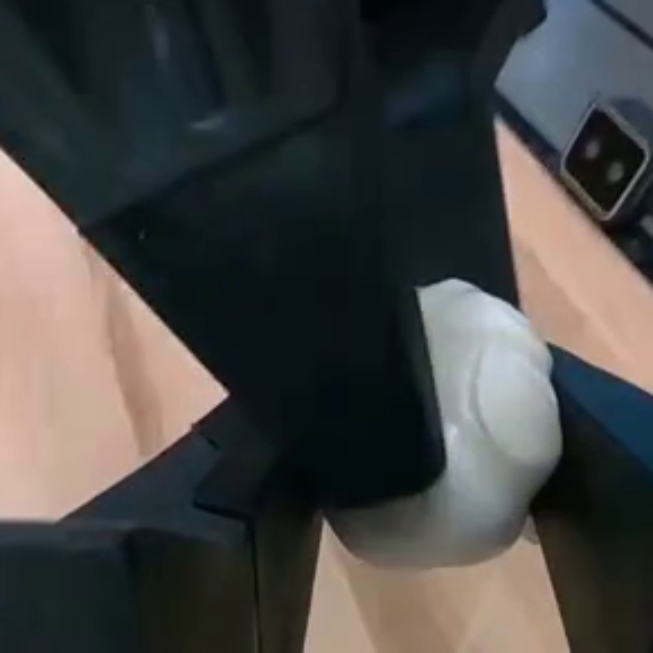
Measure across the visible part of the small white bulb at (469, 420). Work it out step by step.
Real size ≈ 3.3 cm
Endpoints: (410, 568), (514, 309)
Size in the image = √((514 - 410)² + (568 - 309)²) = 279 px
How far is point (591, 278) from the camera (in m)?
0.331
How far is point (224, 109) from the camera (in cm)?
6.1
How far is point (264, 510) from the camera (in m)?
0.062
